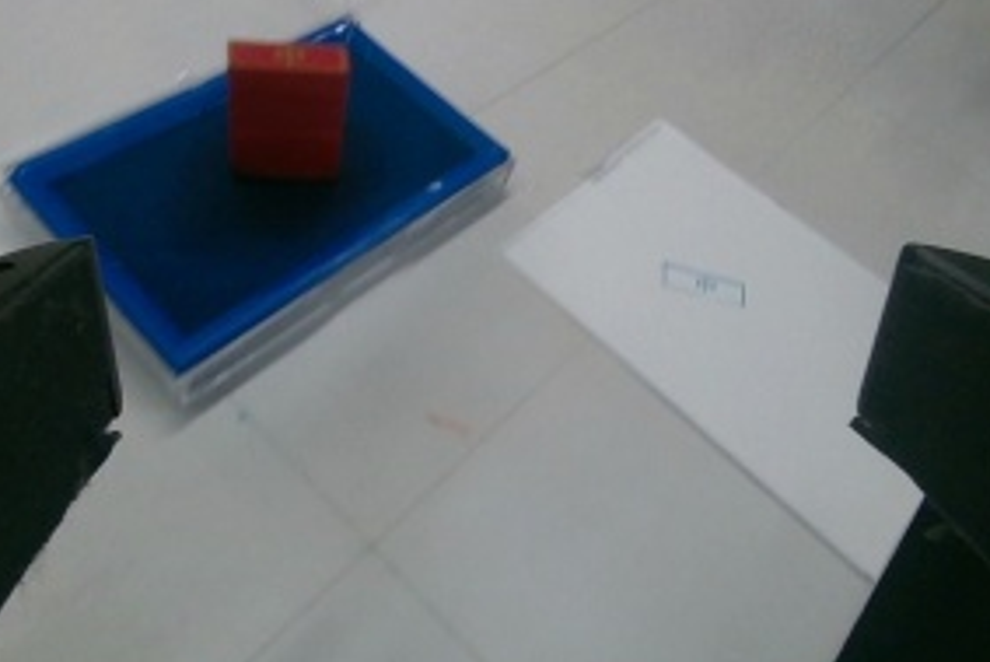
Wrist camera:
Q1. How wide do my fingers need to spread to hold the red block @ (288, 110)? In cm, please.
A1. 3.2 centimetres wide.

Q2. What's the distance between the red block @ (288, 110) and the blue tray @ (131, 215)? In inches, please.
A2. Straight line: 2.1 inches.

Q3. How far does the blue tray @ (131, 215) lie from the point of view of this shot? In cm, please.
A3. The camera is 21.7 centimetres from the blue tray @ (131, 215).

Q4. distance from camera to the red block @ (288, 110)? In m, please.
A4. I'd estimate 0.212 metres.

